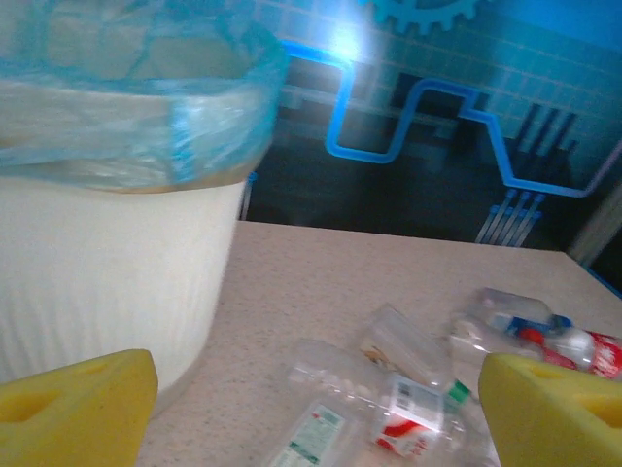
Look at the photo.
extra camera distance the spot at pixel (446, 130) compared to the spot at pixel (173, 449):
32.3 cm.
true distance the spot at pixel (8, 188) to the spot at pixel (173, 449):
26.5 cm.
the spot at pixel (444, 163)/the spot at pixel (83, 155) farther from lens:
The spot at pixel (444, 163).
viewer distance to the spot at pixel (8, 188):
16.4 cm.
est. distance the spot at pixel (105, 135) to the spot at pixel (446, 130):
60.0 cm.
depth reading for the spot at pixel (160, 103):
17.1 cm.
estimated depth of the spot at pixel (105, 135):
16.2 cm.
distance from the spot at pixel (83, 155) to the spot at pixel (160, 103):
4.0 cm.
